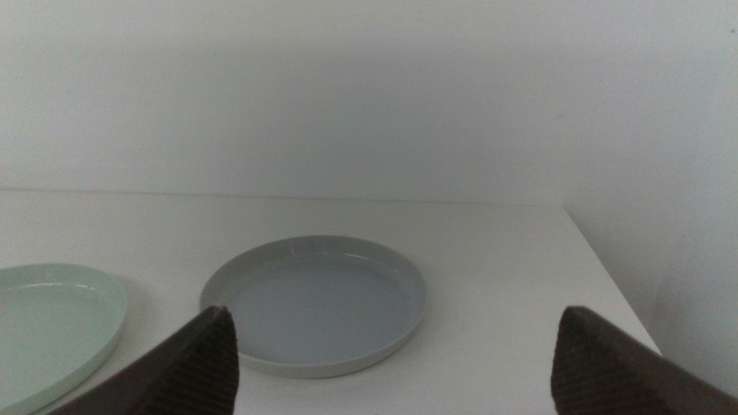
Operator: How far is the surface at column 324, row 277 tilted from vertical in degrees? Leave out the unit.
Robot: 90
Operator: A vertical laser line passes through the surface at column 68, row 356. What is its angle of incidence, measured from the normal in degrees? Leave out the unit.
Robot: 1
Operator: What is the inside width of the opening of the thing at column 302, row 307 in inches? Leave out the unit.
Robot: 6.8
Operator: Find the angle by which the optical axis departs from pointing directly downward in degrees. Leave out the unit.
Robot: 66
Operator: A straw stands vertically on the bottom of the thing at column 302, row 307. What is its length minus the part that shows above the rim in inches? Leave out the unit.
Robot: 0.7
